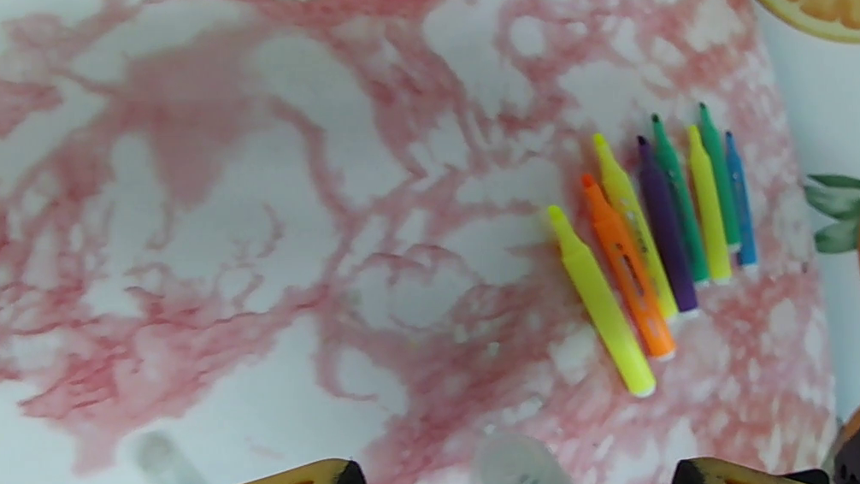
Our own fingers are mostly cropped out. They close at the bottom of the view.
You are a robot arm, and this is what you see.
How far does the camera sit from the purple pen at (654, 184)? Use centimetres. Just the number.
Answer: 36.1
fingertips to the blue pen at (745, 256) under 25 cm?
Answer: No
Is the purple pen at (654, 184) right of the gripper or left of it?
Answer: right
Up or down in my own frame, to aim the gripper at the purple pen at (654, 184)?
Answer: down
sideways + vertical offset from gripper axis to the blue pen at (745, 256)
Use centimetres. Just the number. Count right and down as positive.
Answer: (20.8, 16.2)
